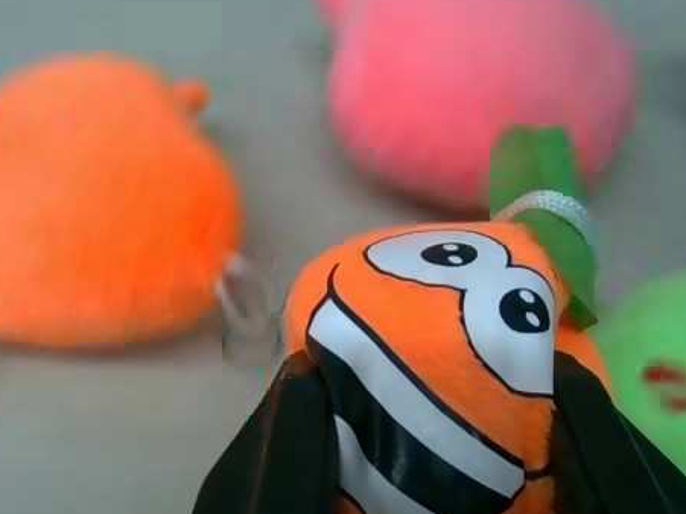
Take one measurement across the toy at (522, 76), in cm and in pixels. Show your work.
True size ≈ 9.9 cm
Endpoints: (328, 96), (634, 65)
Size in pixels = √((634 - 328)² + (96 - 65)²) = 308 px
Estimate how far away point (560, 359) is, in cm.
8.9
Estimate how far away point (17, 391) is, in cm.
15.9
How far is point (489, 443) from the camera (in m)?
0.07
